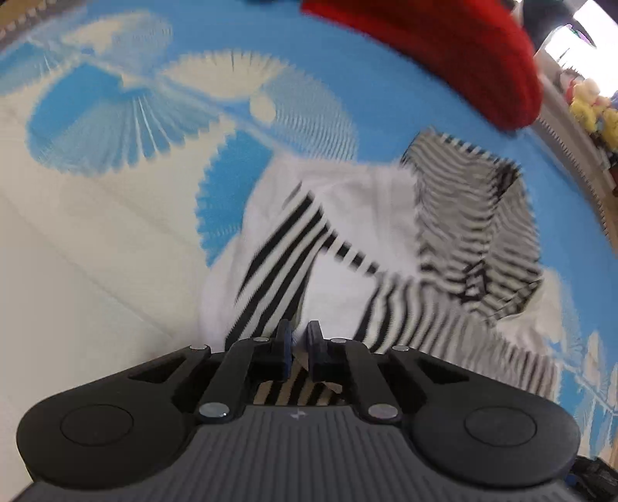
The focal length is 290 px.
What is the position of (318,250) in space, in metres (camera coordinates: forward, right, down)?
(0.248, 0.015, -0.007)

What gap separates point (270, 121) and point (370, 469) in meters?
0.33

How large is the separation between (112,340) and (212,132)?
22.4cm

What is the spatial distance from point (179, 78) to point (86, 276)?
10.47 inches

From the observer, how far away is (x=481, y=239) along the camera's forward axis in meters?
0.30

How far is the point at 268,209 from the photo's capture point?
24.6cm

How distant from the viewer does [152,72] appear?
280 mm

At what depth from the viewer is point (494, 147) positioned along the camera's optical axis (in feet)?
1.50

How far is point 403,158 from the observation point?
34.0 cm

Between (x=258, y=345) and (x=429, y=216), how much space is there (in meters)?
0.27

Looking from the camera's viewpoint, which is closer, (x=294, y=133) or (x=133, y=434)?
(x=133, y=434)

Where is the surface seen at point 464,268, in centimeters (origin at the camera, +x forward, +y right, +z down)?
(28.8, 18.5, 1.1)

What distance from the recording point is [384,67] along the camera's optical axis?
0.43m

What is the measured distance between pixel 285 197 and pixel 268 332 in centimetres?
12.2

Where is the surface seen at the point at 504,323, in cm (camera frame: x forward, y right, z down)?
(29.5, 26.2, 8.4)

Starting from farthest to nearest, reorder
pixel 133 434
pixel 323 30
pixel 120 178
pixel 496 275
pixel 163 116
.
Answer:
pixel 323 30
pixel 496 275
pixel 163 116
pixel 120 178
pixel 133 434

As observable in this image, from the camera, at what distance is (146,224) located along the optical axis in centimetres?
22.2

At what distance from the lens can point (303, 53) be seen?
1.222 ft

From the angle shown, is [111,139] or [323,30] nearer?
[111,139]

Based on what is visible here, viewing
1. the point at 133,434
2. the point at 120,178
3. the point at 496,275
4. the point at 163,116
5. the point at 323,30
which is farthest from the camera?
the point at 323,30

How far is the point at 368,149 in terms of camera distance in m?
0.33

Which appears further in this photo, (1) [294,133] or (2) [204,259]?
(1) [294,133]

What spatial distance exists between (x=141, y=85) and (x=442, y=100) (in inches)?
20.50
